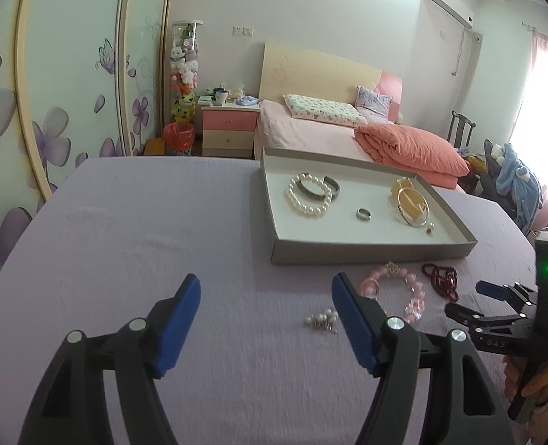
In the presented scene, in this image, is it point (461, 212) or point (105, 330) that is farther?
point (461, 212)

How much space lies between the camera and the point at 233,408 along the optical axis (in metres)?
0.125

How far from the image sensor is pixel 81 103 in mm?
660

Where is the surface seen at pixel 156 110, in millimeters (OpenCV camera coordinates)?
(-1017, -976, 1697)

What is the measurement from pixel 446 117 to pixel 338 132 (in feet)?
6.990

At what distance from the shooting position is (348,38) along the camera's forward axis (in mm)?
1654

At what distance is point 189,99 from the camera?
1681 mm

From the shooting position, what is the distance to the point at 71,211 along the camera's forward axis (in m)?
0.233

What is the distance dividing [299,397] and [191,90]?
2.105 m

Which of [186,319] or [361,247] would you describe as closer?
[186,319]

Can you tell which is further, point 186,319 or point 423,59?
point 423,59

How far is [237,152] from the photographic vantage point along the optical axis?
6.361ft

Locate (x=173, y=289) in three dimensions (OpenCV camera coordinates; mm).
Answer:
(-90, 60, 192)

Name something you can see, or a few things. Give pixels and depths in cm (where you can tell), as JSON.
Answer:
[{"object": "flower-printed wardrobe", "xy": [57, 84]}, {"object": "pink bed", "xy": [306, 138], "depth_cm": 138.0}, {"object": "lavender cloth-covered tabletop", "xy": [153, 229], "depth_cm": 24.0}]

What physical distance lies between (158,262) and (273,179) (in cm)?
21.0

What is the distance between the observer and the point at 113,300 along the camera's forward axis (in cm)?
16.7

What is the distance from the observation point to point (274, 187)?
0.337 m

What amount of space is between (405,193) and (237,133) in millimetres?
1700
